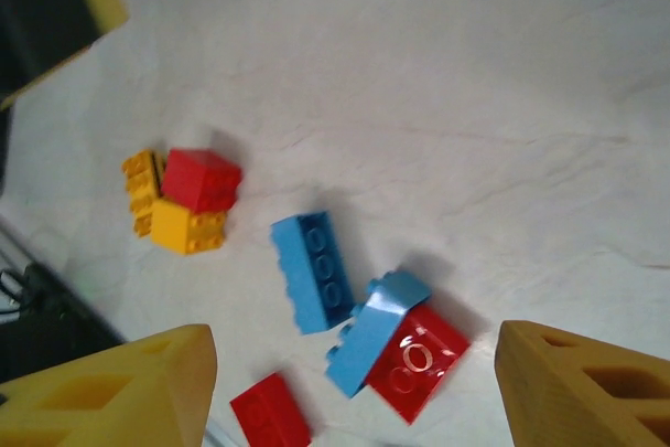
**From which side should air be blown at the small yellow lego @ (x=187, y=232) to move it toward the photo's middle, left or right?**
Left.

**With zero at the image's left edge, would a horizontal ruler reading at the blue lego @ (x=400, y=291) exceed one at the small yellow lego @ (x=187, y=232)?**
Yes.

**In pixel coordinates with the origin at the top-left and y increasing downward, which has the larger y value: the red lego @ (x=427, y=347) or the small yellow lego @ (x=187, y=232)?**
The red lego.

